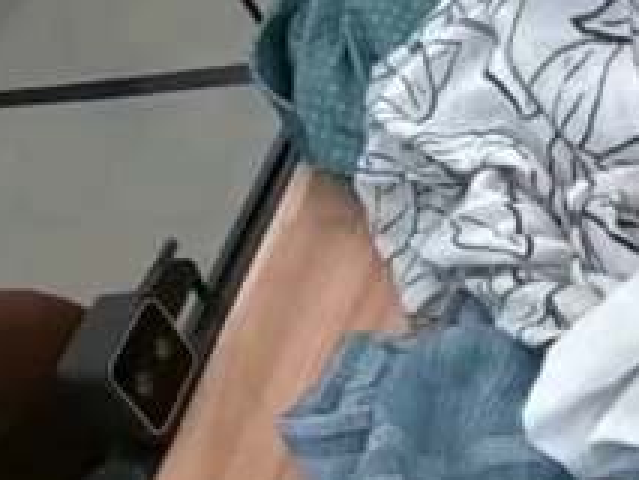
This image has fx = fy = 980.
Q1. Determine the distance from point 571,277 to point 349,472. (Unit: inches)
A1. 3.7 inches

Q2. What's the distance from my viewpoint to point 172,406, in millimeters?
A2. 391 millimeters

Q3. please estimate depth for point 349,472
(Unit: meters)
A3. 0.311 meters

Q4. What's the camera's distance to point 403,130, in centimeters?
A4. 37.9 centimeters

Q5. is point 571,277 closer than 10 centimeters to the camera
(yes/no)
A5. no

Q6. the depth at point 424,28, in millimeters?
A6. 415 millimeters

